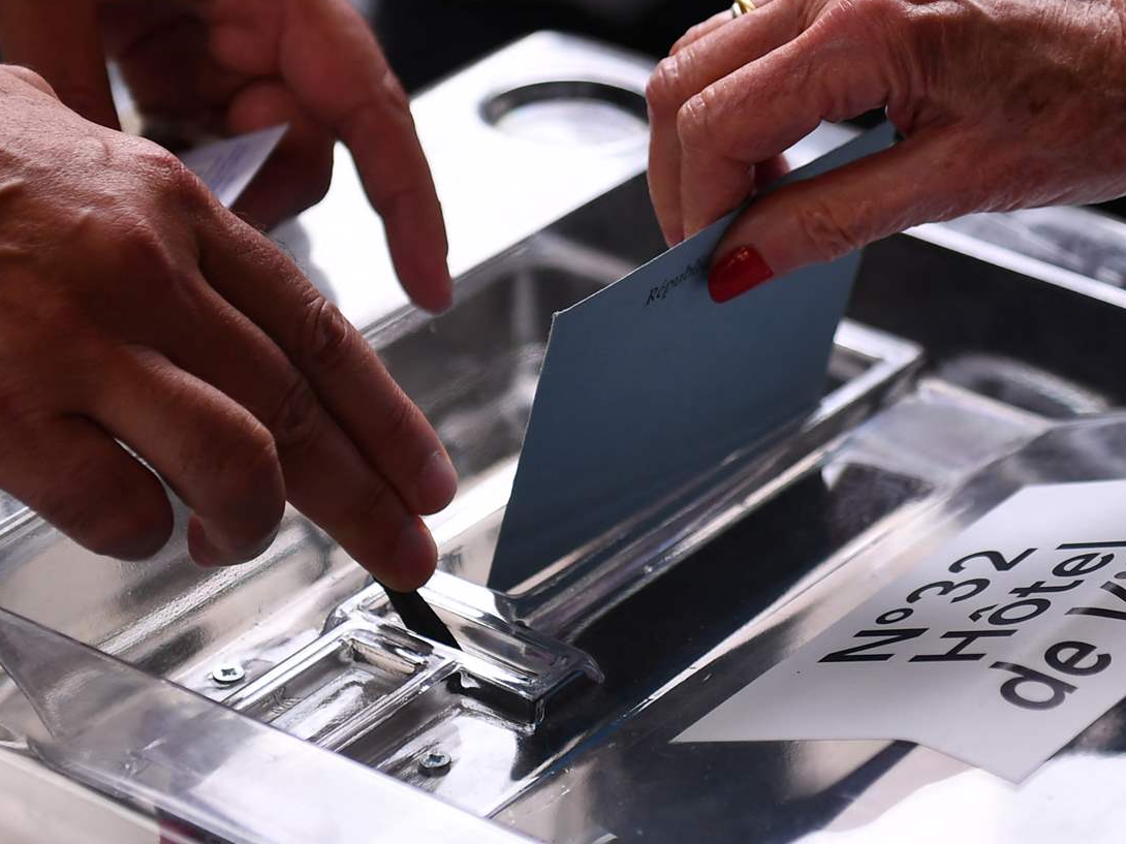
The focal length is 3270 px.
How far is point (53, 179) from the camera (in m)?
0.631
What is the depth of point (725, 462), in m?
0.735
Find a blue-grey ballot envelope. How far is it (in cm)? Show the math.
Pixel: (666, 386)
Edge pixels: (489, 576), (893, 139)
Size in the image = sqrt((893 - 489)^2 + (576 - 139)^2) = 595 px
Real size ≈ 12.6 cm
Depth = focal length * real size / size in the image = 3270 * 12.6 / 595 = 69.2 cm
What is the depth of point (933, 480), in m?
0.739
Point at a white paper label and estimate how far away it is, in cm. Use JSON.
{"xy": [1034, 618], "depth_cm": 66.6}
